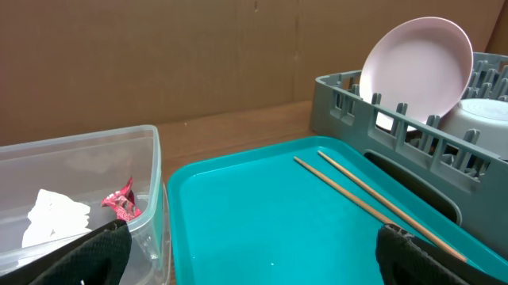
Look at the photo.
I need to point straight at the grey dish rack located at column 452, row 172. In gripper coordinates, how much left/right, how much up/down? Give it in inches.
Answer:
right 9, down 3
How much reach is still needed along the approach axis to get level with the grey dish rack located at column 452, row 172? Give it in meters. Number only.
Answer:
0.18
